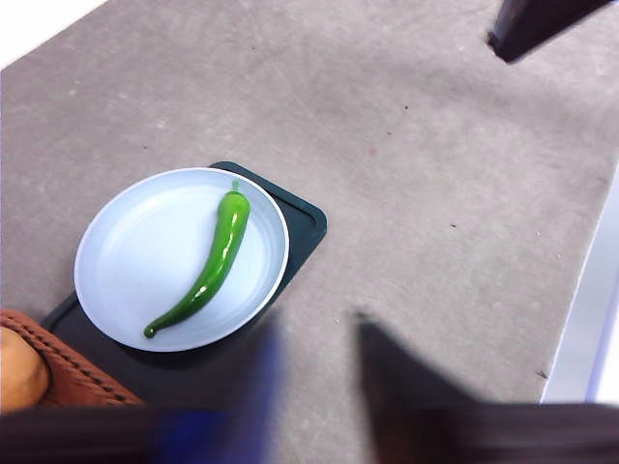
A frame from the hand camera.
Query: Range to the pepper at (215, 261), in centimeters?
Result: Around 42.8 centimeters.
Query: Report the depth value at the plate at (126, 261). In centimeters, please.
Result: The depth is 44.2 centimeters.
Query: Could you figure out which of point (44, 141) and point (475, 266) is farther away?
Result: Point (44, 141) is the more distant one.
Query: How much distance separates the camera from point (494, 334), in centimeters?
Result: Somewhere near 39.7 centimeters.
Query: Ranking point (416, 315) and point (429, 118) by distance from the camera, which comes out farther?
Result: Point (429, 118) is further away.
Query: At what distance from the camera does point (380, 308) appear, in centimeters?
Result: Around 41.3 centimeters.
